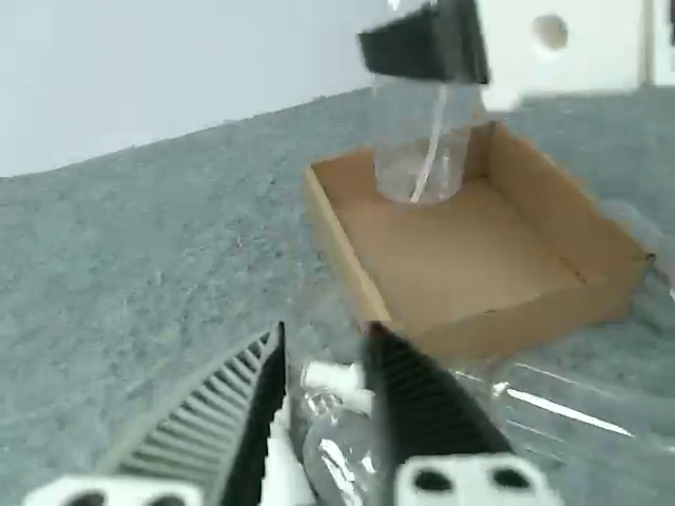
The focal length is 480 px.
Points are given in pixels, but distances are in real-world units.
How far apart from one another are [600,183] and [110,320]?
1.189ft

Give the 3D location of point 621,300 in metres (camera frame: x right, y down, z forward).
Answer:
(0.158, 0.024, 0.265)

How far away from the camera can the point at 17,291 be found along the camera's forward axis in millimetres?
380

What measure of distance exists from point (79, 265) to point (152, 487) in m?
0.370

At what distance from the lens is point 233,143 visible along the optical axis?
19.19 inches

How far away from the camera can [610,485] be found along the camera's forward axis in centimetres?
20.6

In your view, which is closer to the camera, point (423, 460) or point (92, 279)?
point (423, 460)

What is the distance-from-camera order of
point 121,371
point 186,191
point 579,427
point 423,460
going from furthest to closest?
point 186,191, point 121,371, point 579,427, point 423,460

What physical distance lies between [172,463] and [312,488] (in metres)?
0.163

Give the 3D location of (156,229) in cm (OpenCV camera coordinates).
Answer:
(-15.6, -2.5, 41.3)

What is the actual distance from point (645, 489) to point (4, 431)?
353 mm

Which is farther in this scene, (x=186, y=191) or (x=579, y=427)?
(x=186, y=191)

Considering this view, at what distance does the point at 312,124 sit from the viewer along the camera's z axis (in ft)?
1.665

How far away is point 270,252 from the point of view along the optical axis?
15.07 inches

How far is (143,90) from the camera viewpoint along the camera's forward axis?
497mm

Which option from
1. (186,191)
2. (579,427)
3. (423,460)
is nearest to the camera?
(423,460)

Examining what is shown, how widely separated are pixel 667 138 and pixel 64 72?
1.716ft

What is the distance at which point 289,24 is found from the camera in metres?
0.506

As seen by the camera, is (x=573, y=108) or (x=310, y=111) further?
(x=310, y=111)

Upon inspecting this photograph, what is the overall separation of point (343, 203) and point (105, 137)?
29.7 cm

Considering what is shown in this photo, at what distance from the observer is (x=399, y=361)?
0.108 metres

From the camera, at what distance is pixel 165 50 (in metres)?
0.478

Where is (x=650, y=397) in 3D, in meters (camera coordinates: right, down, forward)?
(0.151, 0.067, 0.229)
